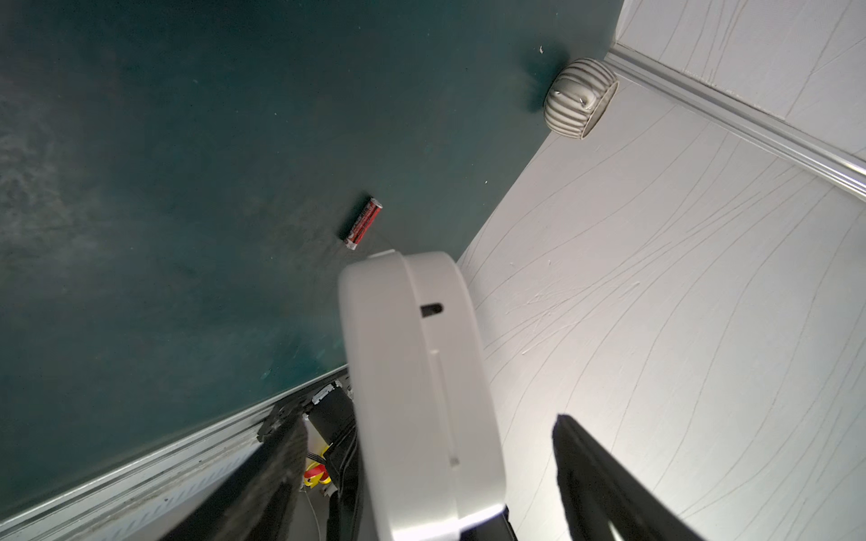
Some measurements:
how far till the fingertips are even with the red battery near column 362, row 227
[centimetres]
19.8 cm
Does the ray from the fingers go within 3 cm of the red battery near column 362, row 227?
nope
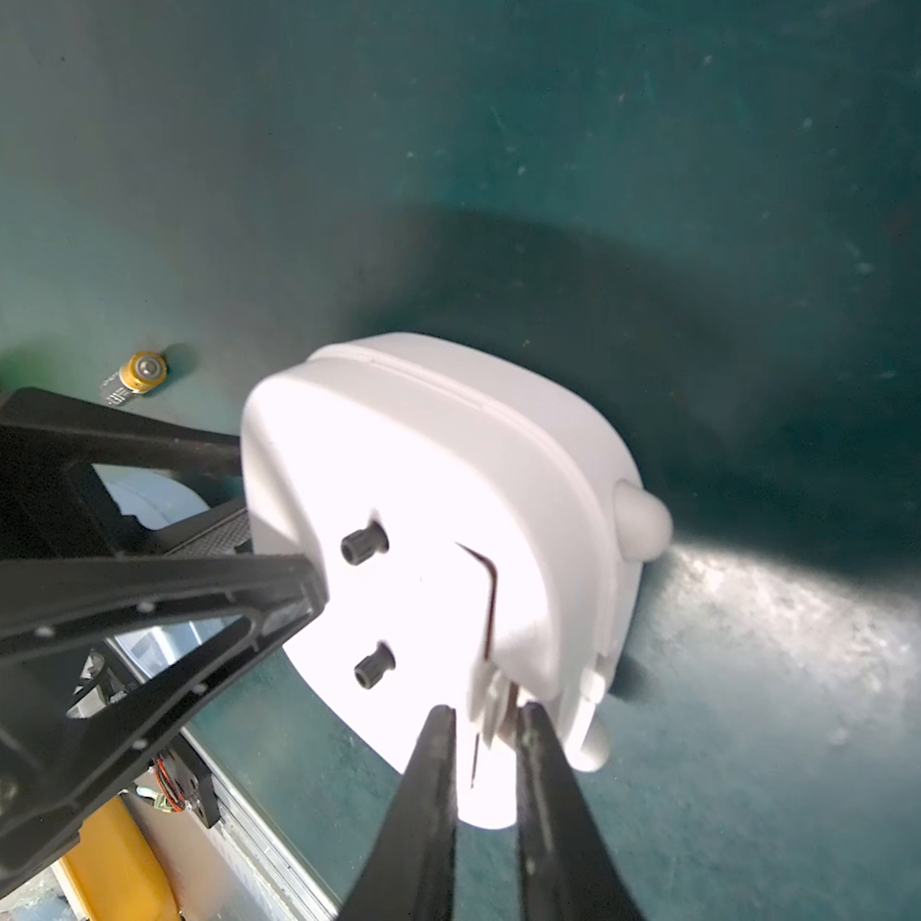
how far till the fingertips are even with the battery cover near column 529, row 604
[centimetres]
0.9 cm
Does the ray from the fingers go within 1 cm of the battery cover near column 529, row 604?
nope
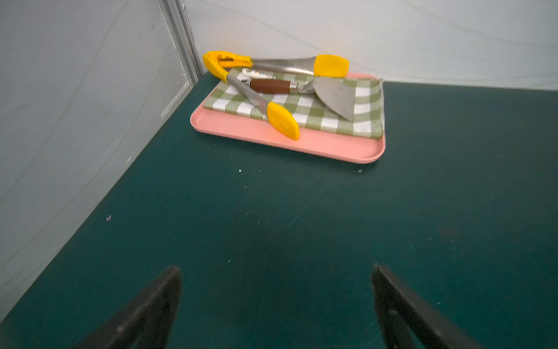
how far till the fingertips are even with the spatula
[centimetres]
28.6 cm
Does the ray from the fingers go within 2 cm of the pink tray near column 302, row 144?
nope
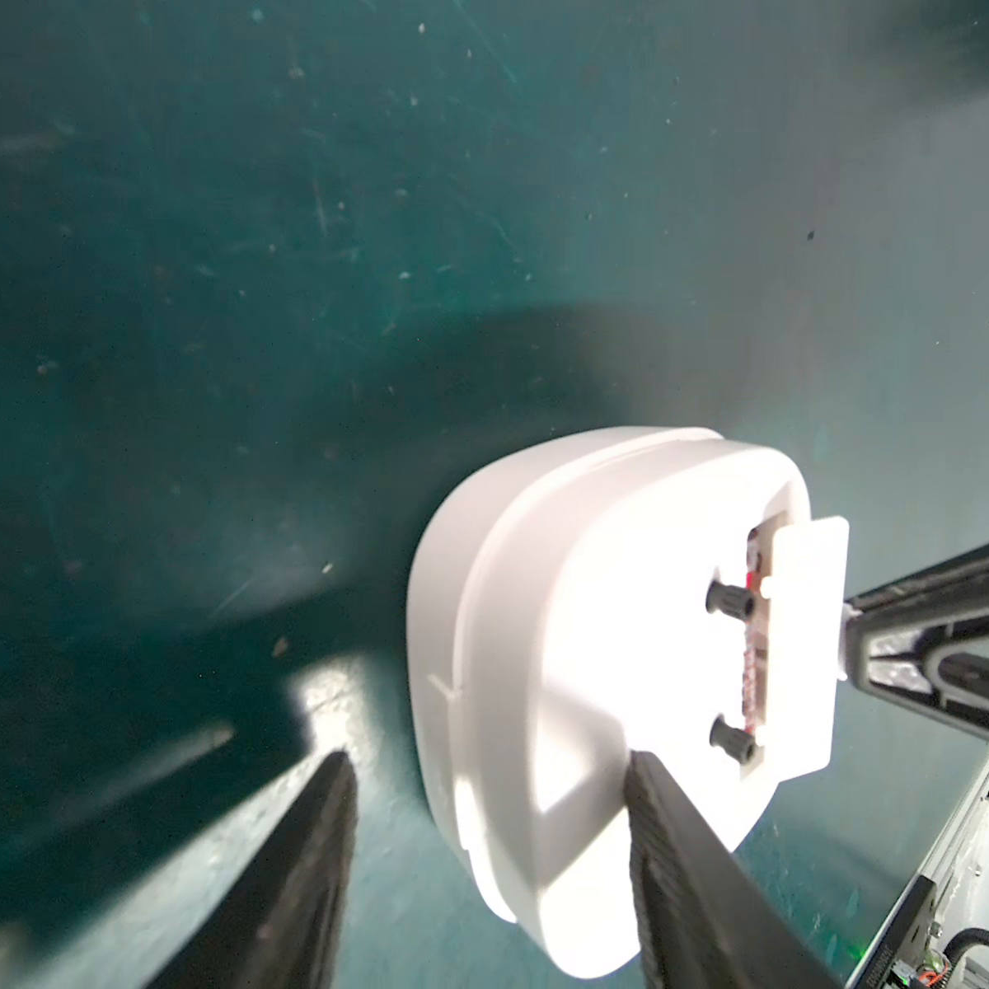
how far till the fingertips are even with the white cover near column 806, row 649
[centimetres]
2.7 cm
Does the ray from the fingers go within 4 cm of the white cover near column 806, row 649?
nope
